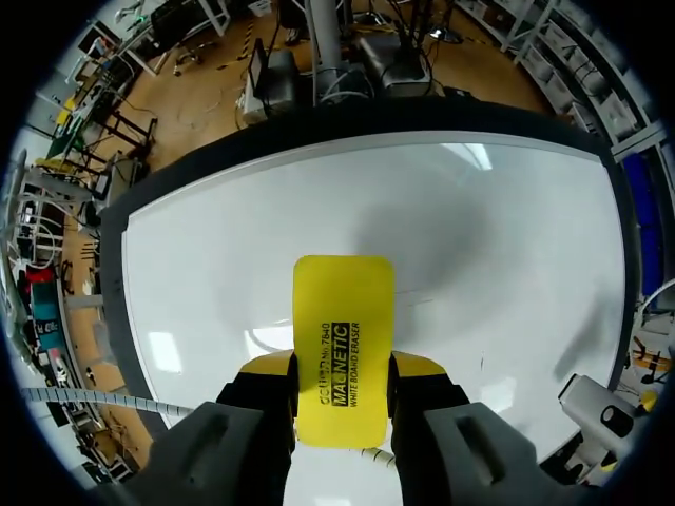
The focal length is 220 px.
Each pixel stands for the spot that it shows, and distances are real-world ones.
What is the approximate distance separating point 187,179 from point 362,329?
26.1 centimetres

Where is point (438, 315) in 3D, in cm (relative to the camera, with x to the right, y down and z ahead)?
(8.6, 5.2, 18.3)

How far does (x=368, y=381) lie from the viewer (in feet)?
0.287

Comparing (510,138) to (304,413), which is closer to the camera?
(304,413)

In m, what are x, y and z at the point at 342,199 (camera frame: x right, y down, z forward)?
(-0.001, -0.052, 0.194)

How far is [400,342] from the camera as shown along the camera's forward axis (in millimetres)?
184

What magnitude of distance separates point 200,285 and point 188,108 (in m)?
1.793

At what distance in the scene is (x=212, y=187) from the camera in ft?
0.671

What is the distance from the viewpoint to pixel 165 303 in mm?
202

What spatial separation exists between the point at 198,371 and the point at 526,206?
1.377ft

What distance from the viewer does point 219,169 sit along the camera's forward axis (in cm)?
20.6

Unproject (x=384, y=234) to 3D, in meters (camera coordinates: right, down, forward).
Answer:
(0.036, -0.020, 0.190)

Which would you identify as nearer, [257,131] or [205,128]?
[257,131]

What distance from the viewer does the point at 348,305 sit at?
0.094m

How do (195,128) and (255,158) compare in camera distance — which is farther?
(195,128)

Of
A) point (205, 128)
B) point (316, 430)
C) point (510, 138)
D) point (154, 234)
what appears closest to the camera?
point (316, 430)

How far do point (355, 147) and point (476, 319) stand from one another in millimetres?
203

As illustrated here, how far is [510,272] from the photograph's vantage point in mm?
179

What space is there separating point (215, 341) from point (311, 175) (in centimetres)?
19.5

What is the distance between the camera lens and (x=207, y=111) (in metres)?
1.066

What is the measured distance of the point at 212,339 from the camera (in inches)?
7.69

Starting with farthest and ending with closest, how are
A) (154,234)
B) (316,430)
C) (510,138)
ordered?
(154,234), (510,138), (316,430)

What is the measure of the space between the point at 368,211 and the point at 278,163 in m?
0.101
